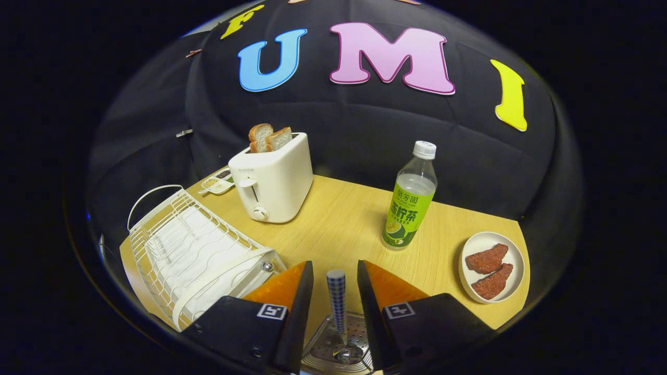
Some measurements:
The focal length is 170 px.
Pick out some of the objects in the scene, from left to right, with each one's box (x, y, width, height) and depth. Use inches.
- white bowl: [200, 167, 34, 28], 18.1 in
- white toaster: [228, 133, 85, 90], 10.9 in
- bread slice: [249, 123, 25, 30], 12.2 in
- bread slice: [266, 127, 26, 25], 12.5 in
- green labeled bottle: [381, 141, 56, 109], 7.8 in

